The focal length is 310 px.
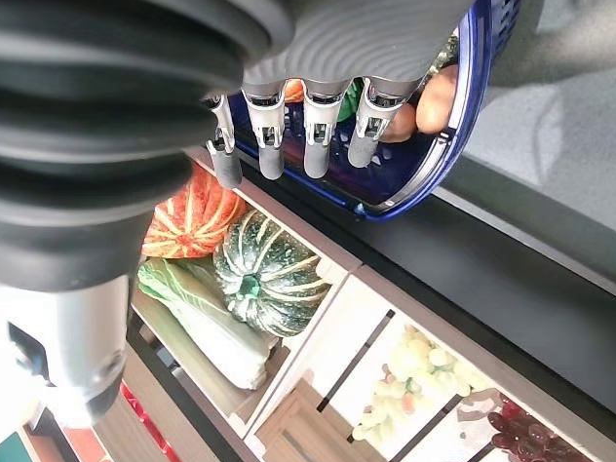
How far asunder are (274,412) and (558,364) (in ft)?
1.465

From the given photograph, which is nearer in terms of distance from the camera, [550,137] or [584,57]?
[584,57]

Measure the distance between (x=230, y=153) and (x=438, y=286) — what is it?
392mm

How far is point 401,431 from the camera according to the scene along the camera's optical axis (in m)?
0.543

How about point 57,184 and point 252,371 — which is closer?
point 57,184

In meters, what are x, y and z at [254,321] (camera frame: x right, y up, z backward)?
(-0.093, -0.157, -0.530)

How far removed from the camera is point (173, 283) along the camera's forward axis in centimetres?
58.7

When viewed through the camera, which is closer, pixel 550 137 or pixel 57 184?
pixel 57 184

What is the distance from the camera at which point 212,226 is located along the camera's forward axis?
0.555 metres

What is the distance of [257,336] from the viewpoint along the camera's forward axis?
0.558 m

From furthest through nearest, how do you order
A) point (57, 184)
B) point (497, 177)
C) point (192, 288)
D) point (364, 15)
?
point (497, 177), point (192, 288), point (364, 15), point (57, 184)

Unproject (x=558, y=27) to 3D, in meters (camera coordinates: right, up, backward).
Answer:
(0.397, 0.323, -0.521)

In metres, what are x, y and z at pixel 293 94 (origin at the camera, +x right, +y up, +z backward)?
(-0.025, 0.237, -0.549)

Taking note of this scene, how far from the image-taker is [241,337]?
54.6 centimetres

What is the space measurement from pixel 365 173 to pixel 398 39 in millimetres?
419

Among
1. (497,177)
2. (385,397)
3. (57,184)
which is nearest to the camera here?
(57,184)

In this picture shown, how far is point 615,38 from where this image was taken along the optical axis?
48.1 centimetres

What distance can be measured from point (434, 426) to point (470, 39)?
0.547m

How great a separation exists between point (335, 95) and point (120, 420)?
0.659 metres

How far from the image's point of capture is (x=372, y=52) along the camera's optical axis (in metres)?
0.090

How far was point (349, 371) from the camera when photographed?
0.582 metres

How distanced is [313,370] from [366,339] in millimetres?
143

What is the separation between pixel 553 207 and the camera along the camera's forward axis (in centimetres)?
65.5
